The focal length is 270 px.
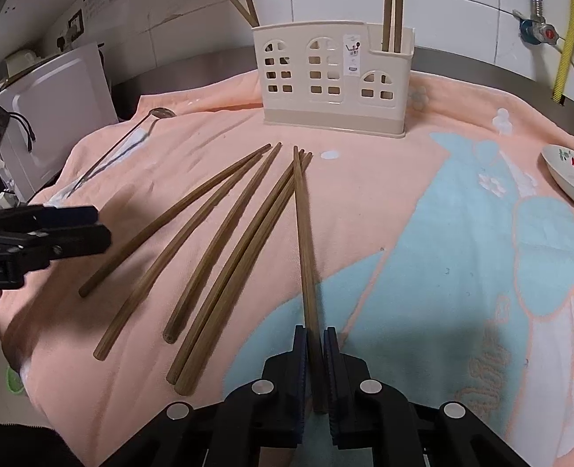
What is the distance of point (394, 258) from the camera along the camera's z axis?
160 mm

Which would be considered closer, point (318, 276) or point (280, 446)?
point (280, 446)

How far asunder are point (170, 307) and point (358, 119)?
285 millimetres

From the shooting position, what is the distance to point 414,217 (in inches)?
7.36

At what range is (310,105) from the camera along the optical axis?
1.041ft

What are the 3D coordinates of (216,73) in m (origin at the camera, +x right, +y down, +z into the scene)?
(-0.137, -0.305, 0.443)

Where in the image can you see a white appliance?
(55,111)

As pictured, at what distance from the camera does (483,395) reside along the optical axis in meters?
0.088

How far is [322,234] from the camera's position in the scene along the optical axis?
183 mm

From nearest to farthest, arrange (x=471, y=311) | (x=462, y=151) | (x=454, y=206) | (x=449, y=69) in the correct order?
(x=471, y=311) → (x=454, y=206) → (x=462, y=151) → (x=449, y=69)

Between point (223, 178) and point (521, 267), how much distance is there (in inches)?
10.35

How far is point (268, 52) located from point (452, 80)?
264 millimetres

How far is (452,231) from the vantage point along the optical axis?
17.2cm

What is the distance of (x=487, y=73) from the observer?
27.6 centimetres

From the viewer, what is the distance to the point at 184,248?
188mm

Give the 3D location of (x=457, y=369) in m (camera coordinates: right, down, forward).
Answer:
(0.082, 0.064, 0.102)

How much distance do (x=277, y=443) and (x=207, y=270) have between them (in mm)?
124

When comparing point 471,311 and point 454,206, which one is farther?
point 454,206
